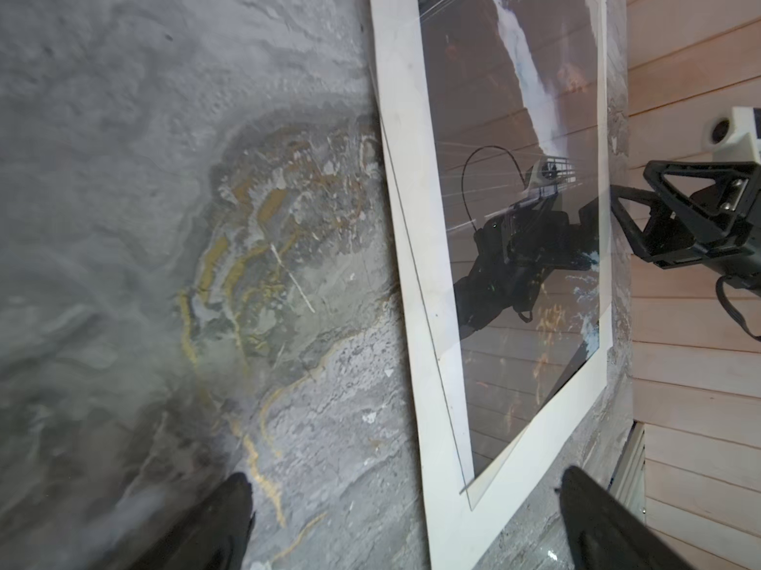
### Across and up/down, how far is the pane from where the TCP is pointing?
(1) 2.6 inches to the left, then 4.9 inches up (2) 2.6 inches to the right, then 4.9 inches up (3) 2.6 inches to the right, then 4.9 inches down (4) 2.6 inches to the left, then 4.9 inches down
2

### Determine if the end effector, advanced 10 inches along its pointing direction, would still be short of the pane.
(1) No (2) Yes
1

